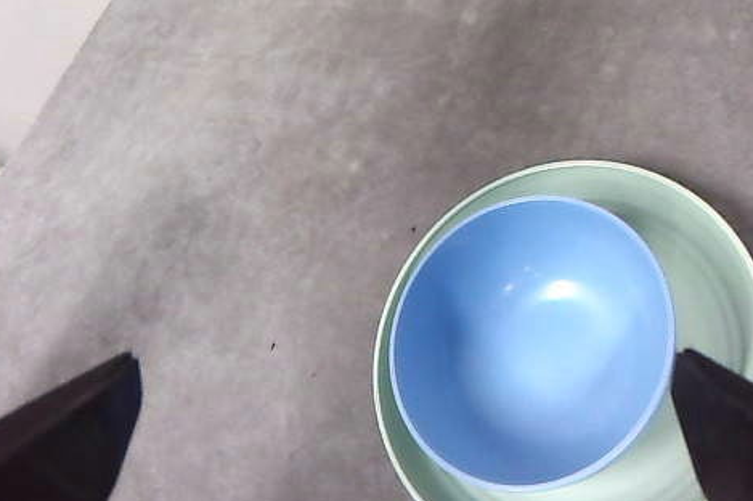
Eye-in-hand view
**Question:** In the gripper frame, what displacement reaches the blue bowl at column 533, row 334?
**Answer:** right by 2.6 inches, then down by 5.2 inches, then forward by 8.9 inches

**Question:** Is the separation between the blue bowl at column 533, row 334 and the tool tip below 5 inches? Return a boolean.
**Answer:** false

